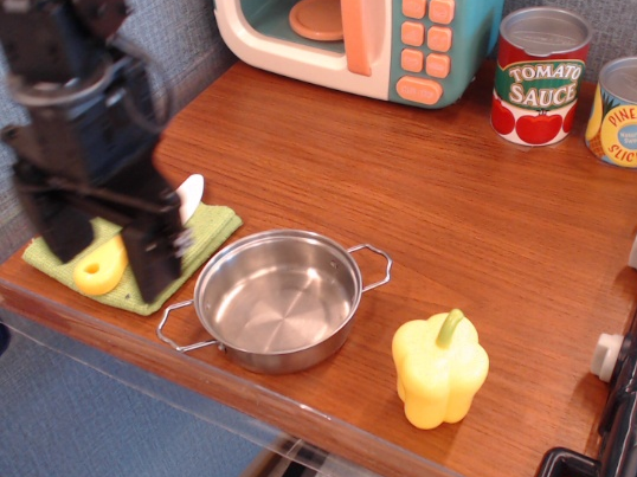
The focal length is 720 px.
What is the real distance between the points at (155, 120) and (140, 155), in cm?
1.9
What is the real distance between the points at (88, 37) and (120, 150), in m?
0.054
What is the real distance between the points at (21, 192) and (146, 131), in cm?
6.7
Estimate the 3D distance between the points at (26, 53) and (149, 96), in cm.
5.8
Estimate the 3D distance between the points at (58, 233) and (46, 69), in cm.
10.5
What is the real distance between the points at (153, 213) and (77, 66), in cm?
6.6
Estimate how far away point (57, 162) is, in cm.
30.8
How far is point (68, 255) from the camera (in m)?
0.365
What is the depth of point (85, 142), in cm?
29.5
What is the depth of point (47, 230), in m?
0.347
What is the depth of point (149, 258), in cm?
31.6
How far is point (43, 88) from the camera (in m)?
0.274
